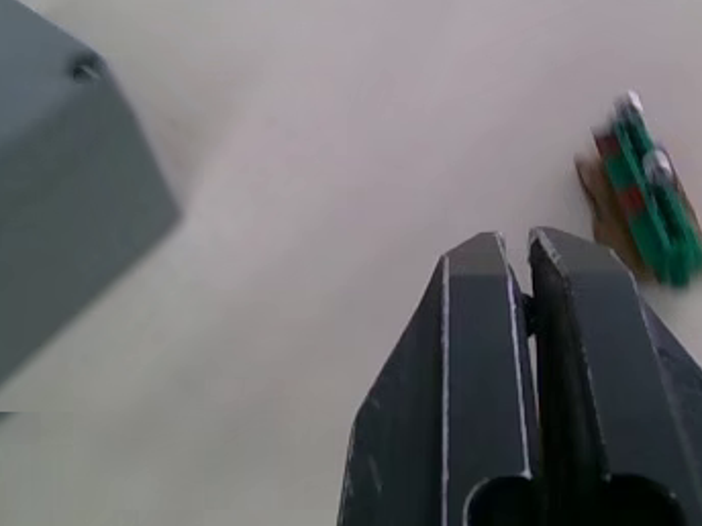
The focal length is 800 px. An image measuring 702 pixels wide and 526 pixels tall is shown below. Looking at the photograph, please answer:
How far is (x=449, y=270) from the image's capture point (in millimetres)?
84

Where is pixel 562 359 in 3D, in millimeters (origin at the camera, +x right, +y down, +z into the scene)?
(19, 9, 71)

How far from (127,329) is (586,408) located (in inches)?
6.24

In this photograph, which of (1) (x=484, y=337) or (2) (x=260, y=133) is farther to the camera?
(2) (x=260, y=133)

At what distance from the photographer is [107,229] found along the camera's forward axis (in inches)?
7.73

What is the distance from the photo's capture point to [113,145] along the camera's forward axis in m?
0.18

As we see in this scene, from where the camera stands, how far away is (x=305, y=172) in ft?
0.72

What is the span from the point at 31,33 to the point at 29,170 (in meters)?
0.03

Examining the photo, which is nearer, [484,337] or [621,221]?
[484,337]

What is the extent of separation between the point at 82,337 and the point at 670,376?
0.17 meters

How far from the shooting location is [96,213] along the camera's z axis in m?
0.19

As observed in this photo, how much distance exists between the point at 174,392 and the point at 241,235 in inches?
1.70

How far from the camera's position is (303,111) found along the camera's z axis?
231mm

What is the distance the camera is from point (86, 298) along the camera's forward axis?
0.21 metres

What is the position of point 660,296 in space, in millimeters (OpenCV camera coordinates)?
(72, 8, 181)

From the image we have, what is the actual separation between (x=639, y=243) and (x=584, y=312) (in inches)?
4.78

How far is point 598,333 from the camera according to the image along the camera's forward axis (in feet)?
0.23

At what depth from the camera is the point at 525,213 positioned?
0.20m

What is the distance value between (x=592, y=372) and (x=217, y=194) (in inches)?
6.59

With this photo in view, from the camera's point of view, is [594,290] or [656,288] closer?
[594,290]

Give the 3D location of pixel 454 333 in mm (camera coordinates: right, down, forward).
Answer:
(10, 7, 75)
